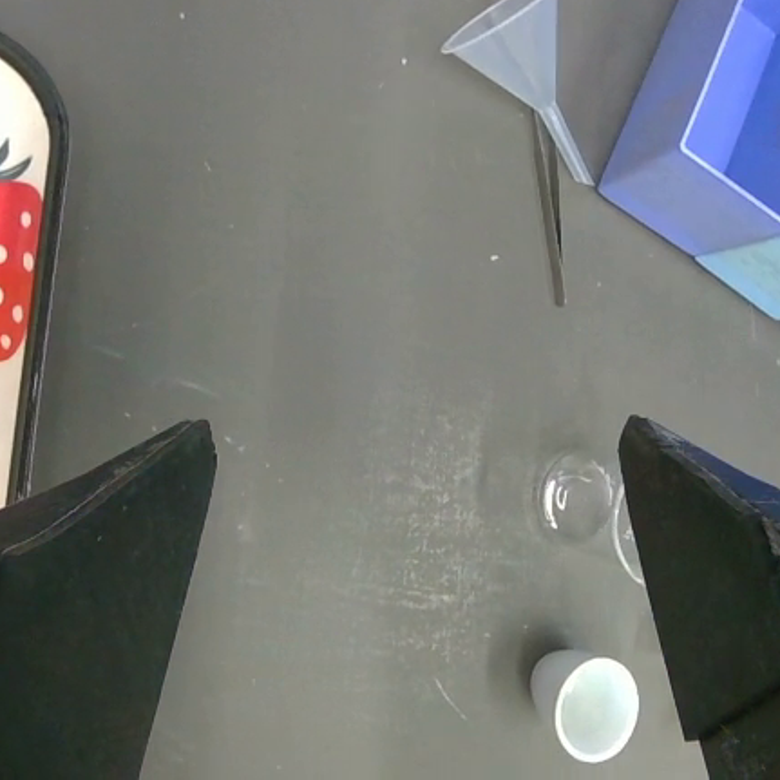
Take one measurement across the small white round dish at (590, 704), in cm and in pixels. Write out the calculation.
Real size: about 4.4 cm
Edges: (554, 731), (622, 663)
Apparent size = sqrt((622 - 554)^2 + (731 - 663)^2) = 96 px
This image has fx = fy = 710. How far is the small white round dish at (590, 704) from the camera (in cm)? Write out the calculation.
Distance from the camera = focal length * real size / apparent size = 710 * 4.4 / 96 = 32.5 cm
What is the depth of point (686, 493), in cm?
11.1
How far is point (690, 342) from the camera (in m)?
0.40
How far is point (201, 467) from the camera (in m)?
0.14
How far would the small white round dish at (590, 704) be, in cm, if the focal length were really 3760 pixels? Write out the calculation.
Distance from the camera = focal length * real size / apparent size = 3760 * 4.4 / 96 = 172.3 cm
